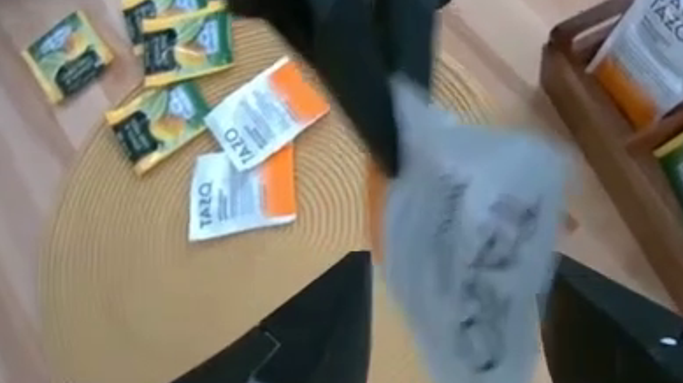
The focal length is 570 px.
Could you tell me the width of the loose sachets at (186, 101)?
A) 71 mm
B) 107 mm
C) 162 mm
A
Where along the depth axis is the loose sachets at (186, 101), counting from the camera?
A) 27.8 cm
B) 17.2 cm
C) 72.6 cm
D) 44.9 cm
D
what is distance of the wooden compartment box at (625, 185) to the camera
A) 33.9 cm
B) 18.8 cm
A
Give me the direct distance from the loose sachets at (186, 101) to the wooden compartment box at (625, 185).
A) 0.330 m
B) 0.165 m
A
